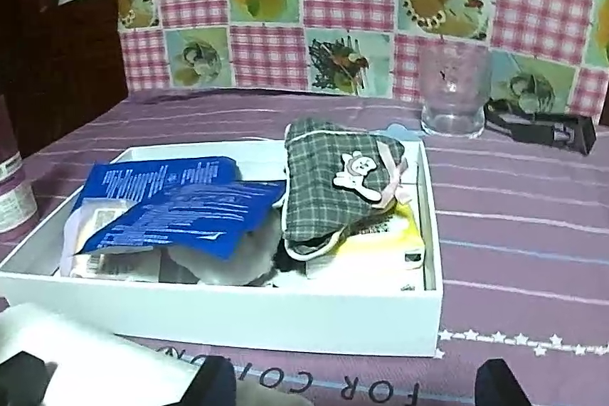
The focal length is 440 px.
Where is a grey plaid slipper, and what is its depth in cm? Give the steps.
Pixel: (344, 176)
Edge pixels: (287, 188), (394, 192)
Size in pixels = sqrt((394 - 287)^2 + (192 - 188)^2) = 107 px
True size: about 6.2 cm
Distance from the camera = focal length * true size / size in pixels = 440 * 6.2 / 107 = 25.5 cm
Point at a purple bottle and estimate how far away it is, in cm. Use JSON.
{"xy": [4, 208], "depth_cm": 30.8}
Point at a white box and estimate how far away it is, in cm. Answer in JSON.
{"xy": [313, 318], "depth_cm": 19.8}
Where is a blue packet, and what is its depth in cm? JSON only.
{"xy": [206, 218], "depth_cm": 22.6}
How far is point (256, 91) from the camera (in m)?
0.657
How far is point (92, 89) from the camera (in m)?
0.725
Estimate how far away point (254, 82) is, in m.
0.633
